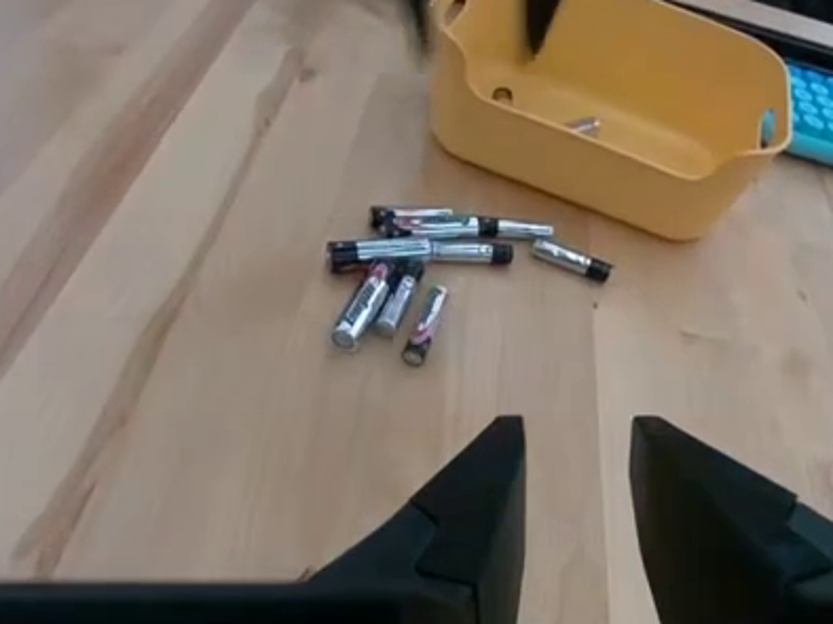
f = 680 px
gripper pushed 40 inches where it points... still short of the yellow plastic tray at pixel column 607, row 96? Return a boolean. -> False
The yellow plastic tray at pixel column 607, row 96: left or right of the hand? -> right
